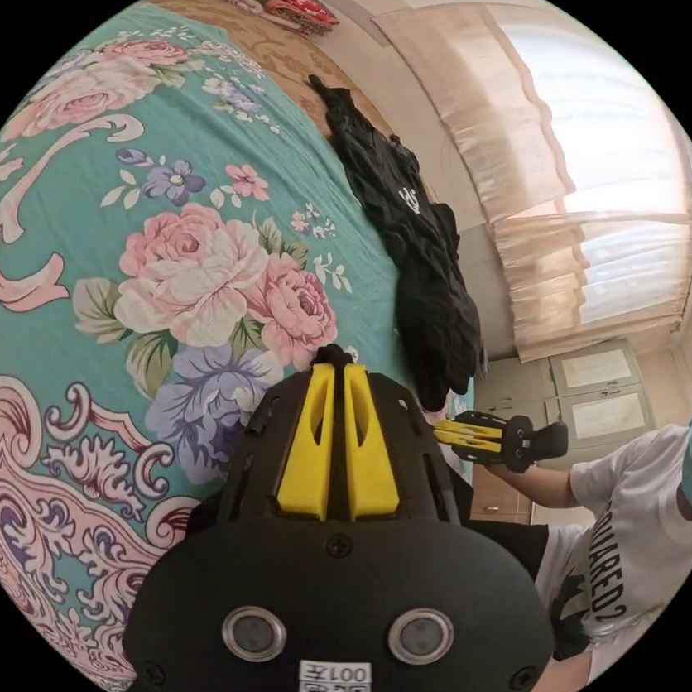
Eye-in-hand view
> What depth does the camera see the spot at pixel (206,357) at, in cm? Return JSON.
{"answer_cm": 11.0}
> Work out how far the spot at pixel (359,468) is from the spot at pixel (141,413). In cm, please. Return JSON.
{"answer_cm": 9.7}
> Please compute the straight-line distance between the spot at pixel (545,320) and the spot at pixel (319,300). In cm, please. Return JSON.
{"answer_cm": 212.5}
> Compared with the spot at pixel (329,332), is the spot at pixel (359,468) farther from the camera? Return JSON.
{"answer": false}
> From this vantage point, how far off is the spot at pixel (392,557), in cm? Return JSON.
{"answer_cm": 3.9}
